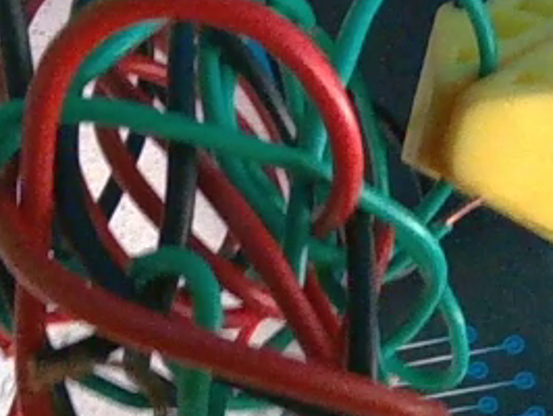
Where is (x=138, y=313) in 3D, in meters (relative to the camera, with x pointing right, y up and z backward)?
(-0.013, -0.010, -0.077)

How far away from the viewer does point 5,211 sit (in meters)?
0.081

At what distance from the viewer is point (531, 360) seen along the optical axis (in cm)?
74.0

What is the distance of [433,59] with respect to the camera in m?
0.143

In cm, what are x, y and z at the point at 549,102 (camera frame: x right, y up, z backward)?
(4.4, 1.7, -13.0)

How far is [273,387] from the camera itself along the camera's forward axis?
78mm

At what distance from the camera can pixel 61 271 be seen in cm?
7.9

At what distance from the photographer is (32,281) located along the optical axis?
0.079 m

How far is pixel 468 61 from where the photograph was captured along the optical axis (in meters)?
0.142

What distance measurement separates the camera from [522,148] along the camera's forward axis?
5.23 inches

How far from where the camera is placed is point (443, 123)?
0.445ft
